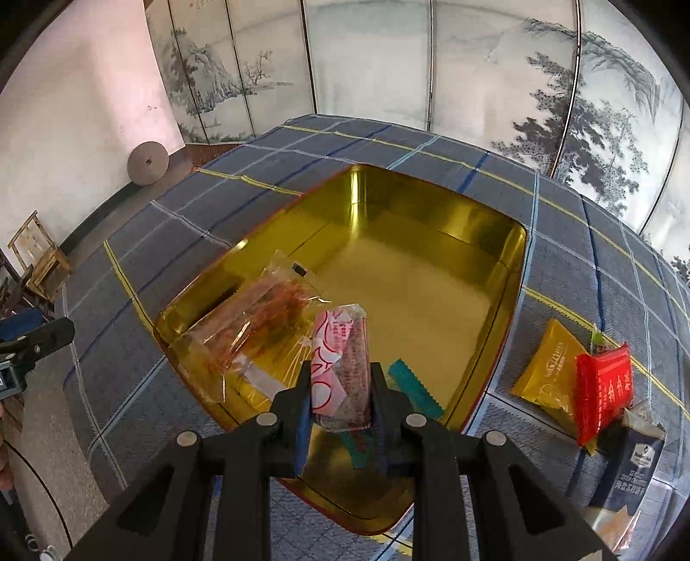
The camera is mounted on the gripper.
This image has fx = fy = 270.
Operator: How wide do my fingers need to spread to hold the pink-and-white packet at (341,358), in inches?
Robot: The true width of the pink-and-white packet at (341,358) is 0.9in.
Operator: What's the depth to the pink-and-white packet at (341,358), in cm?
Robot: The camera is separated from the pink-and-white packet at (341,358) by 10.2cm.
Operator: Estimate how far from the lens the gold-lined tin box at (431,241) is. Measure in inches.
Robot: In this image, the depth of the gold-lined tin box at (431,241) is roughly 9.2in.
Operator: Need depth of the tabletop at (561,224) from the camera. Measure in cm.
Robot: The camera sees the tabletop at (561,224) at a depth of 25.5cm.
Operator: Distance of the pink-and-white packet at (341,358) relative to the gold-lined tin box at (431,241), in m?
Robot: The Euclidean distance from the gold-lined tin box at (431,241) to the pink-and-white packet at (341,358) measures 0.175m.
